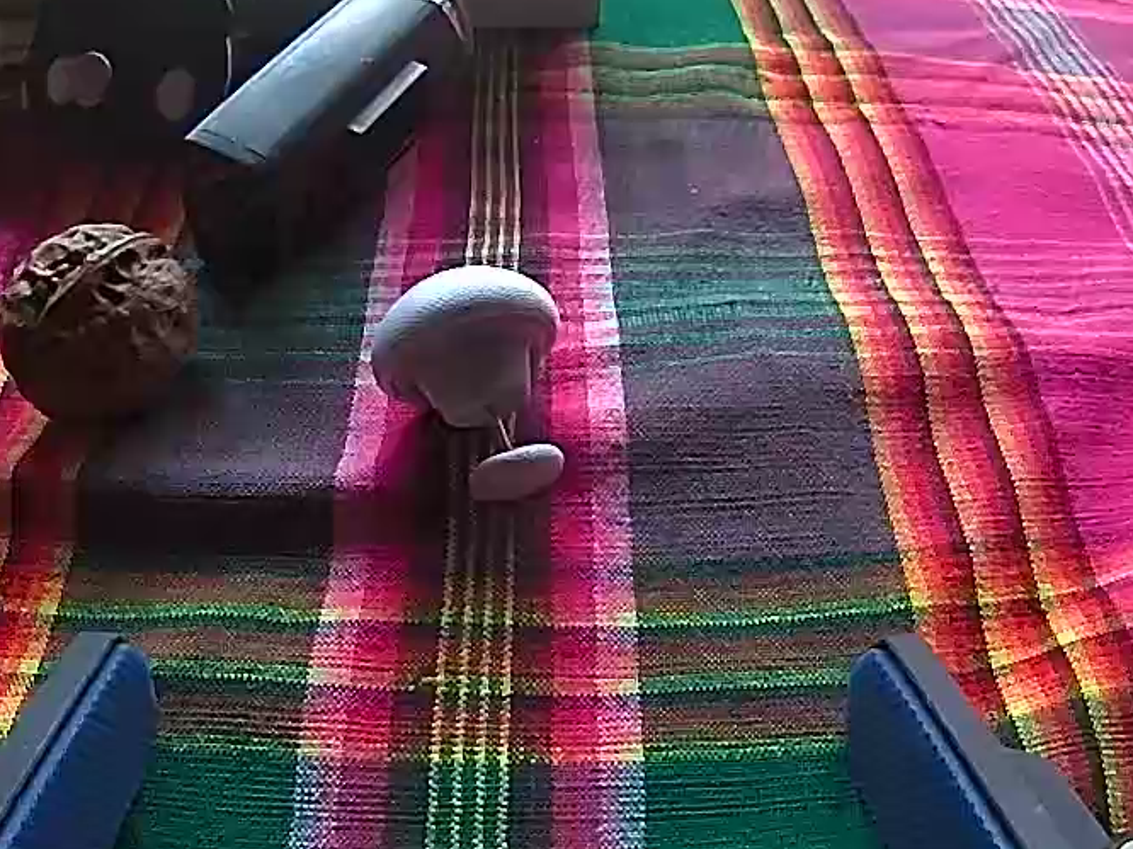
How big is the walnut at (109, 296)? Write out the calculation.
Physical size ≈ 3.0 cm
Opposite edges: (54, 418), (140, 229)
Apparent size = sqrt((140 - 54)^2 + (418 - 229)^2) = 208 px
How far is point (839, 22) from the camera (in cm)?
23.2
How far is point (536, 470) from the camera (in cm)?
13.2
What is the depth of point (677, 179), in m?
0.19
